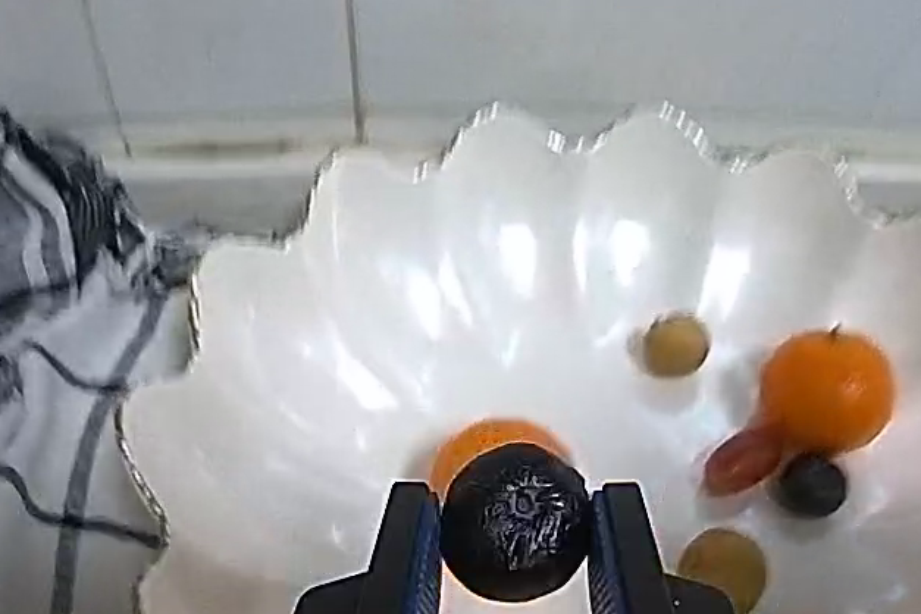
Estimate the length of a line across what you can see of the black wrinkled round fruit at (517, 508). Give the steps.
Actual span ≈ 2.2 cm
Edge pixels: (517, 442), (517, 604)
Span in pixels = 604 - 442 = 162 px
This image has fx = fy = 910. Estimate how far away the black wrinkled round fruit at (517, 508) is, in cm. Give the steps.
Distance = focal length * actual span / span in pixels = 910 * 2.2 / 162 = 12.4 cm
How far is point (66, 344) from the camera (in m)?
0.32
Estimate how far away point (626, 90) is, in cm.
35.6
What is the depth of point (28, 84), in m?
0.34
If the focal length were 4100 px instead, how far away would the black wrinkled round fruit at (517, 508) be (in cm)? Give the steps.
Distance = focal length * actual span / span in pixels = 4100 * 2.2 / 162 = 55.7 cm
